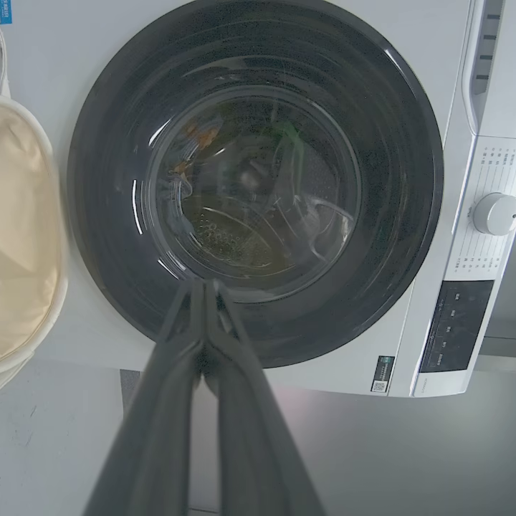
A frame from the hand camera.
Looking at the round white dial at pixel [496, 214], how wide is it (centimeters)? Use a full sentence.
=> Edge to edge, the round white dial at pixel [496, 214] spans 5.5 cm.
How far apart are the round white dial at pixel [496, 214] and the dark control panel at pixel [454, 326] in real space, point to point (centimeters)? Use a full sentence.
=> Between the round white dial at pixel [496, 214] and the dark control panel at pixel [454, 326], the distance is 17.7 cm.
